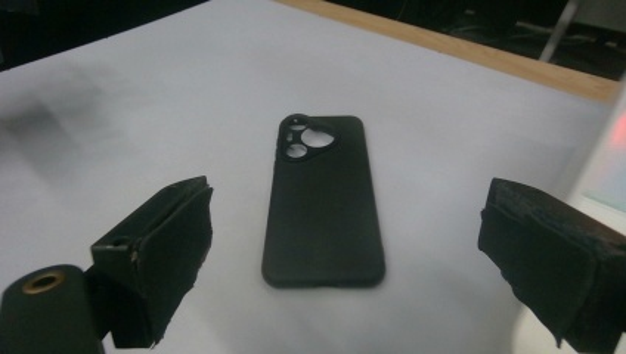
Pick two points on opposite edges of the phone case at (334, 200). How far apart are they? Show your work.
True size: about 7.5 cm
Endpoints: (270, 200), (374, 200)
Apparent size = 374 - 270 = 104 px
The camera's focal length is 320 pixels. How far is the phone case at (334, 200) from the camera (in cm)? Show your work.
Distance = focal length * true size / apparent size = 320 * 7.5 / 104 = 23.1 cm
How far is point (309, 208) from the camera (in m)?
0.23
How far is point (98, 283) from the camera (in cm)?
6.1
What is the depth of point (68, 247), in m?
0.23
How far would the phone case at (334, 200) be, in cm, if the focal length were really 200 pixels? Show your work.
Distance = focal length * true size / apparent size = 200 * 7.5 / 104 = 14.4 cm
